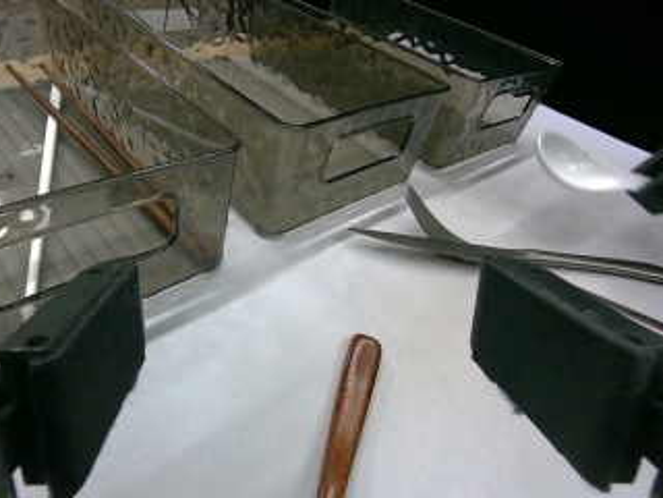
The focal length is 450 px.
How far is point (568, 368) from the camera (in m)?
0.073
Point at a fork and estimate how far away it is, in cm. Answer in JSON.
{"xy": [440, 225], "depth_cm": 30.1}
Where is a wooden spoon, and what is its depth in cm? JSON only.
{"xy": [351, 409], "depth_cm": 19.2}
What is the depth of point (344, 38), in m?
0.365
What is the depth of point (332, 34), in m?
0.375
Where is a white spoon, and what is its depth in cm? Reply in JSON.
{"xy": [574, 164], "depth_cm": 31.1}
